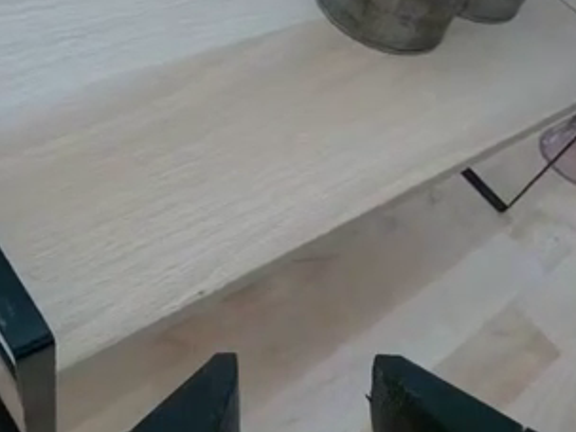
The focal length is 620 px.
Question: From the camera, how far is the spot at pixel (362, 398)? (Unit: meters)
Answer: The depth is 0.371 m.

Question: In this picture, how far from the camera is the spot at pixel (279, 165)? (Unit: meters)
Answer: Looks like 0.260 m.

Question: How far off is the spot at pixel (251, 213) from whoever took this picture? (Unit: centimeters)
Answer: Close to 24.1 cm.

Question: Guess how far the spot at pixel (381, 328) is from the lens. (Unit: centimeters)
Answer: Its depth is about 40.6 cm.

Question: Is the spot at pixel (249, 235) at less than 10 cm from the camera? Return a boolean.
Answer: false

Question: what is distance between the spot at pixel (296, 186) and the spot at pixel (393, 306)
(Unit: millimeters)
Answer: I get 193 mm.

